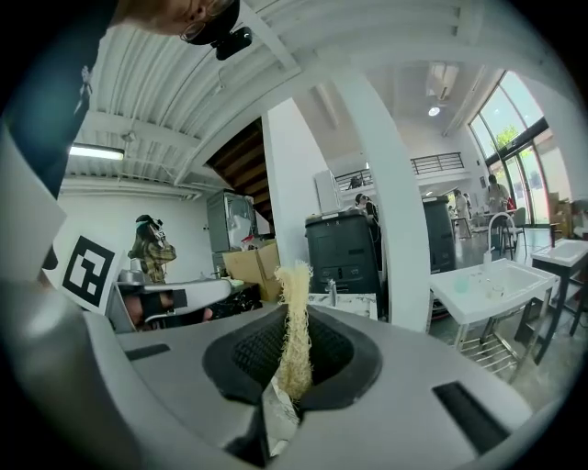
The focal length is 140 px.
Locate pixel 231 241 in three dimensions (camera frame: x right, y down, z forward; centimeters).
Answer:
(-81.8, 7.6, 169.1)

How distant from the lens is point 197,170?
2046 millimetres

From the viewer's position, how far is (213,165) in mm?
2108

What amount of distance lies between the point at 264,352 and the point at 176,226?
3.69 metres

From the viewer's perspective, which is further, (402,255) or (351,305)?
(351,305)

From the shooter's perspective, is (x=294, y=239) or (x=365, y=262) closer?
(x=365, y=262)

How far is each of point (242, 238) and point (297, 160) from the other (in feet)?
4.25

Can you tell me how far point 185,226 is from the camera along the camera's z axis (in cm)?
277.1

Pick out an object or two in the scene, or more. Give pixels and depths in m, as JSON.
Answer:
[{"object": "scrubber", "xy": [296, 320], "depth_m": 0.096}]

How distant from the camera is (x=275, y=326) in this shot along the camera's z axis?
84 mm

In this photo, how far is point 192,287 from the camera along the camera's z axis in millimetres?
128

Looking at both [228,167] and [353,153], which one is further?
[353,153]

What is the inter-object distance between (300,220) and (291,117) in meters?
1.82

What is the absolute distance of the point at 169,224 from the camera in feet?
8.09

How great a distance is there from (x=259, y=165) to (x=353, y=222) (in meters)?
1.91

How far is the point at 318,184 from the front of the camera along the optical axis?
7.143 ft

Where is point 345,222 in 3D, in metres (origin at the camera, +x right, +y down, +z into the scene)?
(0.392, -0.103, 1.025)

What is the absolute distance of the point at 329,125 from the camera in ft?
11.80
